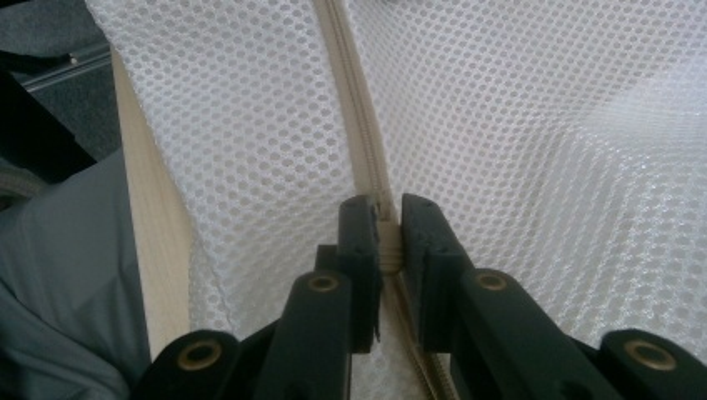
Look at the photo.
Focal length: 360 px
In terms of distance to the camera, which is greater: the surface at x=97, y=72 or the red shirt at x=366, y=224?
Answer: No red shirt in view, so I can't say.
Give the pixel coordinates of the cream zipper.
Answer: x=359, y=125
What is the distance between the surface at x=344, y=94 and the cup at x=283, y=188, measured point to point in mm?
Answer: I can't see the cup here.
